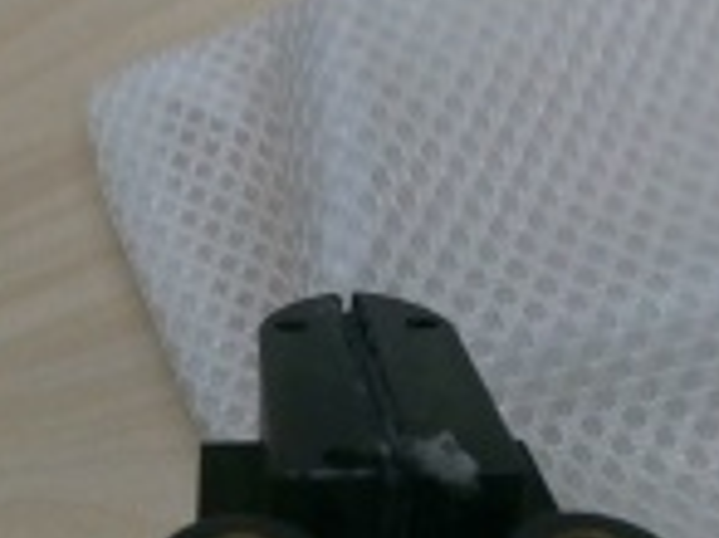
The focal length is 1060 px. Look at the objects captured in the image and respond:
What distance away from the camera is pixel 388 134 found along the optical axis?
0.164 meters

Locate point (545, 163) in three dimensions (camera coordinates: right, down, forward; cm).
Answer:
(2.7, -1.5, 16.1)

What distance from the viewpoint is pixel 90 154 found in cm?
17.7

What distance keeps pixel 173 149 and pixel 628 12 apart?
0.247ft

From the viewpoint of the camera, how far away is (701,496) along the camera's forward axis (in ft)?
0.459

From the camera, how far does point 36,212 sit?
17.3cm

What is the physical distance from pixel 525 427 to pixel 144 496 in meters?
0.056

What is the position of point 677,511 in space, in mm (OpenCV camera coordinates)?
(40, 31, 137)

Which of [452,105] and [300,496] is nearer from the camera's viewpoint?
[300,496]

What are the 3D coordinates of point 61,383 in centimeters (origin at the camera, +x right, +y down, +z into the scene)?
(-4.6, 1.8, 16.0)

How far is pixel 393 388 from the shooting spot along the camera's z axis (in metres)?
0.090

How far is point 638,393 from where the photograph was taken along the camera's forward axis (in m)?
0.146

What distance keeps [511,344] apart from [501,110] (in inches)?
1.57

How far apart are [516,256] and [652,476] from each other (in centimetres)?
3.6

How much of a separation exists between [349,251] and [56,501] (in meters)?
0.057

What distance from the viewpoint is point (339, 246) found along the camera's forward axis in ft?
0.505

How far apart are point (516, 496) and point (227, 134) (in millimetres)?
106

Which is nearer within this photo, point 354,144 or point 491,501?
point 491,501

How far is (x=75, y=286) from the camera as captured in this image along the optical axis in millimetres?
167

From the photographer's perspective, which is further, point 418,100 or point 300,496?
point 418,100

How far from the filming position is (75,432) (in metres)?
0.157
